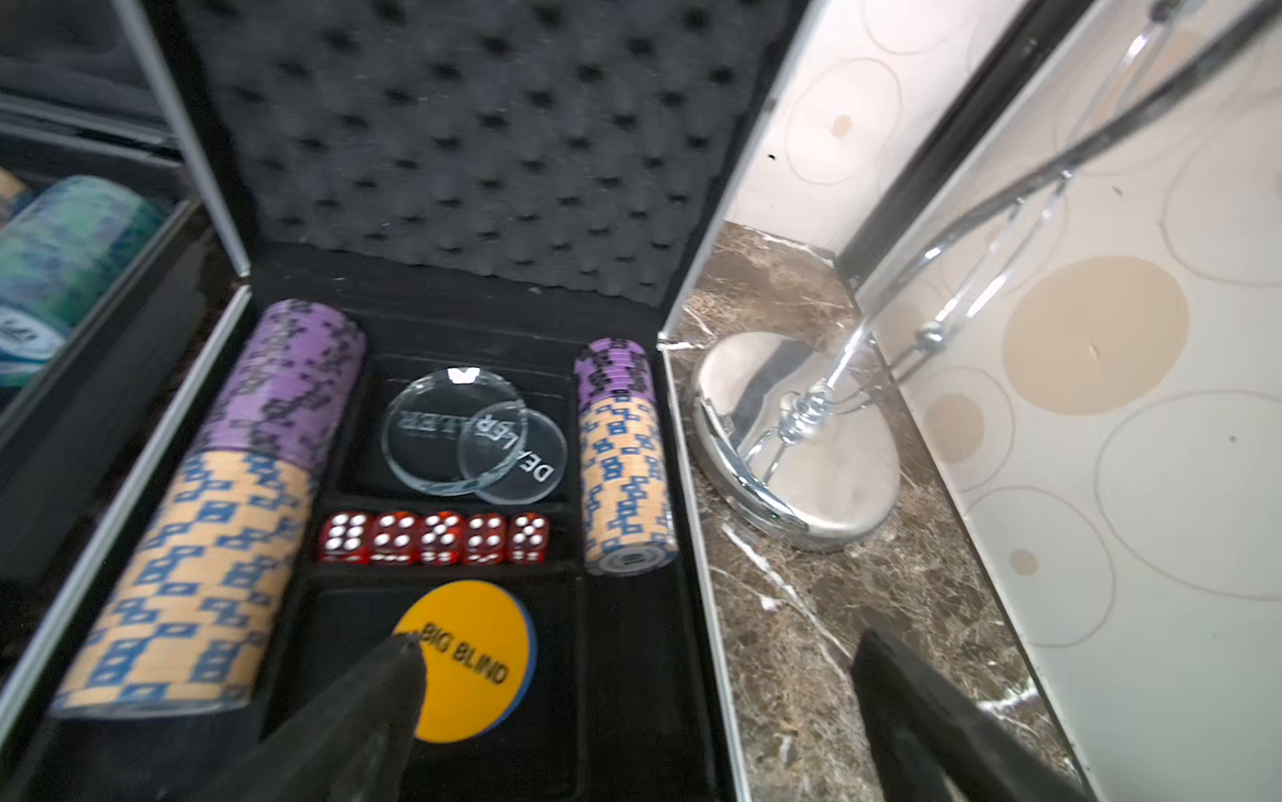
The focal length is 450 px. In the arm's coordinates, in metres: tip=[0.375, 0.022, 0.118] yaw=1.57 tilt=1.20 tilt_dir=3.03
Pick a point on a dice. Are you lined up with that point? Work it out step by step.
Dice: pixel (434, 539)
Going straight down, the gripper lands at: (565, 723)
Error right in the picture ≈ -0.060 m
Error up in the picture ≈ 0.053 m
Picture right, in the arm's axes = (cos(yaw), sin(yaw)) = (cos(1.57), sin(1.57)) = (0.001, 1.000)
Picture up, in the arm's axes = (-sin(yaw), cos(yaw)) = (-1.000, 0.001)
Move = error right × picture right + error up × picture up = -0.060 × (0.001, 1.000) + 0.053 × (-1.000, 0.001) = (-0.053, -0.060) m
Goal = tip + move = (0.375, 0.022) + (-0.053, -0.060) = (0.322, -0.038) m
Distance to move = √((-0.053)² + (-0.060)²) = 0.080 m
Lined up (within 0.02 m)? 0.080 ≥ 0.02, so no
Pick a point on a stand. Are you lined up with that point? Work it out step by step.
Stand: pixel (798, 444)
Going straight down, the gripper lands at: (565, 723)
Error right in the picture ≈ 0.123 m
Error up in the picture ≈ 0.135 m
Picture right, in the arm's axes = (cos(yaw), sin(yaw)) = (cos(1.57), sin(1.57)) = (0.001, 1.000)
Picture up, in the arm's axes = (-sin(yaw), cos(yaw)) = (-1.000, 0.001)
Move = error right × picture right + error up × picture up = 0.123 × (0.001, 1.000) + 0.135 × (-1.000, 0.001) = (-0.135, 0.123) m
Goal = tip + move = (0.375, 0.022) + (-0.135, 0.123) = (0.240, 0.145) m
Distance to move = √((-0.135)² + 0.123²) = 0.183 m
Lined up (within 0.02 m)? 0.183 ≥ 0.02, so no
